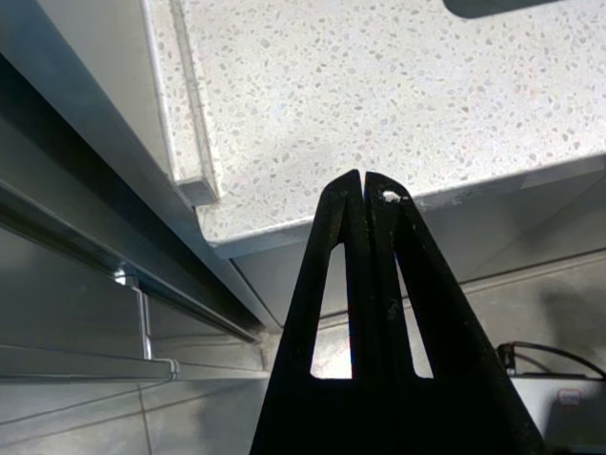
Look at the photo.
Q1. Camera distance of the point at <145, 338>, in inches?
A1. 14.8 inches, roughly.

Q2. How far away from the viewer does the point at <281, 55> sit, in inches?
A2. Roughly 14.3 inches.

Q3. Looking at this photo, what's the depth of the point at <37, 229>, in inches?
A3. Approximately 9.7 inches.

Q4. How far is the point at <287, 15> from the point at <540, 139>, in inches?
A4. I get 6.5 inches.

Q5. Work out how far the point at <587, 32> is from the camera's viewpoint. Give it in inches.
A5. Roughly 14.2 inches from the viewpoint.

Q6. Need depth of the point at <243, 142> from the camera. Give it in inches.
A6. Approximately 13.9 inches.

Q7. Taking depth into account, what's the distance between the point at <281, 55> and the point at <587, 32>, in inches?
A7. Estimated: 7.2 inches.

